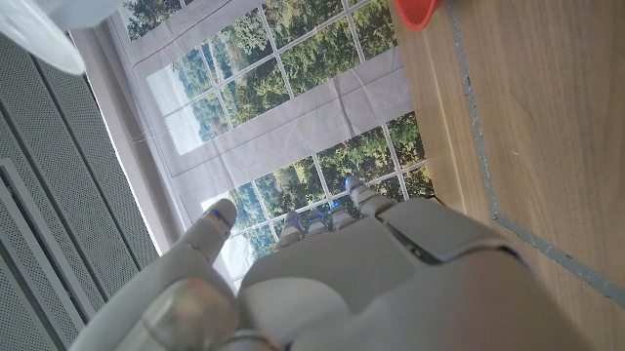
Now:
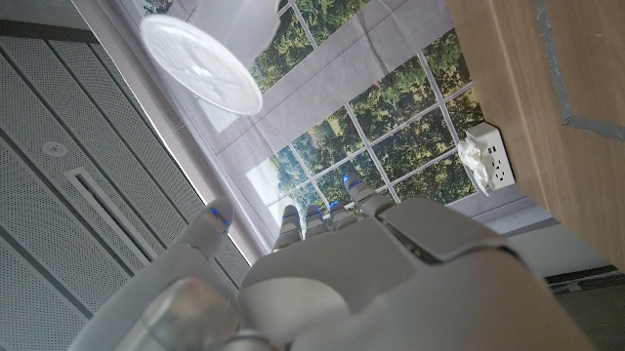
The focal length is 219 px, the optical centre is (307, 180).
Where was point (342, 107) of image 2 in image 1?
[309, 157]
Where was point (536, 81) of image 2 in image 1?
[473, 175]
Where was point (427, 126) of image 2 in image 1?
[385, 190]
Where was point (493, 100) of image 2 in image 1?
[442, 181]
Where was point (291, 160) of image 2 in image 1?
[251, 198]
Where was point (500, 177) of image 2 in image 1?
hidden
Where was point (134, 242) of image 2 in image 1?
[48, 257]
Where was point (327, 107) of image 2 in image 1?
[295, 154]
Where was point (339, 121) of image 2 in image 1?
[305, 169]
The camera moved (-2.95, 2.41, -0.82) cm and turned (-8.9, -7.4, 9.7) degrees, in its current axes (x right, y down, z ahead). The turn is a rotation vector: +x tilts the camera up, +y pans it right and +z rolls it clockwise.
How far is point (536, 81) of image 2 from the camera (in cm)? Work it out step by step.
Match in image 1: (473, 175)
Lens distortion: small, but non-square pixels can throw off triangulation
Depth by eye ≈ 30.9 cm
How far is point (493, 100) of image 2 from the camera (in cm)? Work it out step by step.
Match in image 1: (442, 181)
Lens distortion: small, but non-square pixels can throw off triangulation
Depth by eye ≈ 45.1 cm
